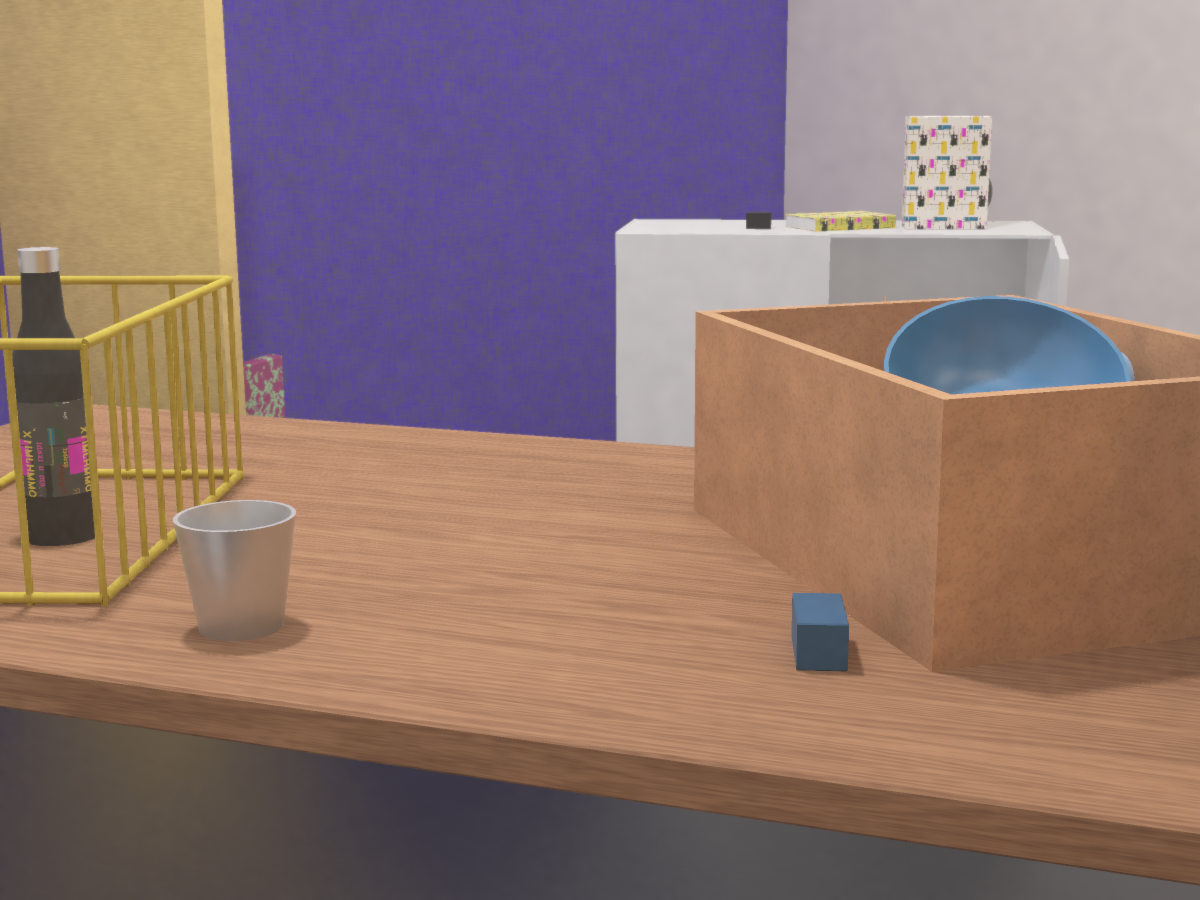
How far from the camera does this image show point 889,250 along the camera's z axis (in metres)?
3.22

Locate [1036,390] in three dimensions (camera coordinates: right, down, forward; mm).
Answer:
(264, -36, 949)

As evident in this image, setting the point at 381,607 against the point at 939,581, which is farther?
the point at 381,607

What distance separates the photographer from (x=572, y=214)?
5197mm

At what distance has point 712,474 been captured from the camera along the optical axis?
128.5 cm

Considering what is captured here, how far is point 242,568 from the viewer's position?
1.00 meters

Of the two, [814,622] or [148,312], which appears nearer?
[814,622]

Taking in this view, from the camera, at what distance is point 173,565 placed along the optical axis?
1.19 m

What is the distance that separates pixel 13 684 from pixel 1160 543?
72.9 centimetres

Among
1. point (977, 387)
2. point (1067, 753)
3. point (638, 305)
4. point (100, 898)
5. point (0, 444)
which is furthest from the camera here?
point (638, 305)

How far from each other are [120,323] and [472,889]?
5.117 feet

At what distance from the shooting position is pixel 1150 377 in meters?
1.19

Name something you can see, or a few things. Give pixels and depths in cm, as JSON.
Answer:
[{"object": "block", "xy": [819, 632], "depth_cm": 95.7}, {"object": "bottle", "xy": [51, 411], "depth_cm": 121.5}]

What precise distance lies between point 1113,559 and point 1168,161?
3.85 metres

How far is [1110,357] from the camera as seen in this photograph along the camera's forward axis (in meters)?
1.04

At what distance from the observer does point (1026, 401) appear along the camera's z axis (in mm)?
941

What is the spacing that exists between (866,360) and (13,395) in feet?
2.25

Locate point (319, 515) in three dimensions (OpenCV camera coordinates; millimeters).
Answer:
(-237, 55, 1323)
